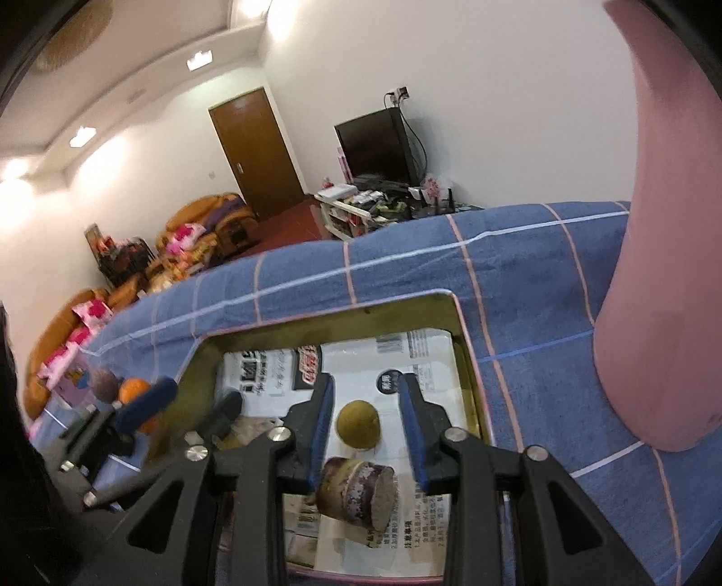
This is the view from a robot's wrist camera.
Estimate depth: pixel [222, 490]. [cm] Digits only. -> 6.2
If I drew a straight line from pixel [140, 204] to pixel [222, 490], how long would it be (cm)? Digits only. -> 469.3
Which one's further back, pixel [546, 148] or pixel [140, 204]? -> pixel [140, 204]
